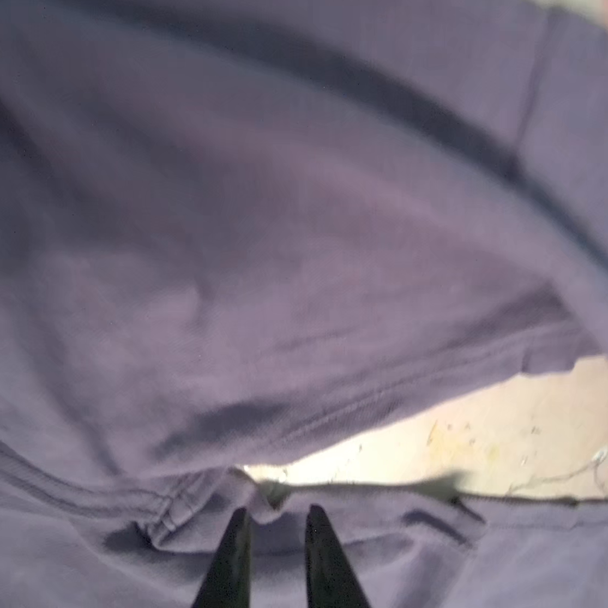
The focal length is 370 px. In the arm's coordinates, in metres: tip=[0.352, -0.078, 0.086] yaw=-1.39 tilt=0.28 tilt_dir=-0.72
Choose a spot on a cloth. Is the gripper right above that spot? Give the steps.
Cloth: at (179, 211)
Going straight down, the gripper lands at: (236, 376)
Error right in the picture ≈ -0.020 m
Error up in the picture ≈ 0.068 m
Picture right, in the arm's axes = (cos(yaw), sin(yaw)) = (cos(-1.39), sin(-1.39)) = (0.180, -0.984)
Picture up, in the arm's axes = (-sin(yaw), cos(yaw)) = (0.984, 0.180)
Move = error right × picture right + error up × picture up = -0.020 × (0.180, -0.984) + 0.068 × (0.984, 0.180) = (0.063, 0.032) m
Goal = tip + move = (0.352, -0.078) + (0.063, 0.032) = (0.415, -0.046) m
Length of the move = √(0.063² + 0.032²) = 0.071 m
Lined up (within 0.02 m)? 0.071 ≥ 0.02, so no
